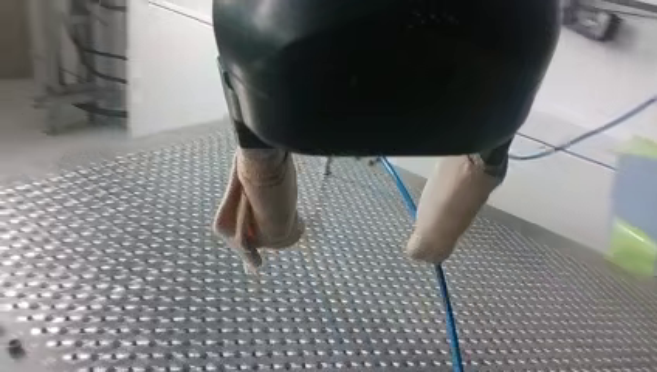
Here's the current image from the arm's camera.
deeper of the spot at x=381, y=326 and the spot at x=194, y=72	the spot at x=194, y=72
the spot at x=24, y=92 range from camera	232.0 cm
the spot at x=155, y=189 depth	62.1 cm
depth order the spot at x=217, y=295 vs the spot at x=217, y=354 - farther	the spot at x=217, y=295
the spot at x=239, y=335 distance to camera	43.3 cm
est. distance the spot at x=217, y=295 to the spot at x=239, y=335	5.8 cm
